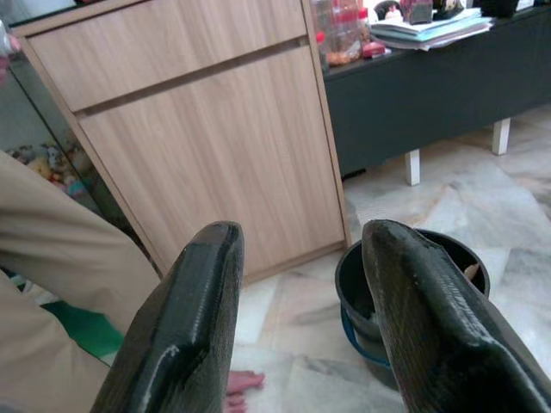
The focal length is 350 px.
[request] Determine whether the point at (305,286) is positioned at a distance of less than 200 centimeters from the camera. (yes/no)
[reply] Yes
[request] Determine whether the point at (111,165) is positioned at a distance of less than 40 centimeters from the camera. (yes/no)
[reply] No
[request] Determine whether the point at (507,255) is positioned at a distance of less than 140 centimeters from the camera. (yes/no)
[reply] Yes
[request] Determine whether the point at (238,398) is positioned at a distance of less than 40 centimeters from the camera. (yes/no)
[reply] No
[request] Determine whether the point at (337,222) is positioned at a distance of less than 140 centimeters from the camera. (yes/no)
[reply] Yes
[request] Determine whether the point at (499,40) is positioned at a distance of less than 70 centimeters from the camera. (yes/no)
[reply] No
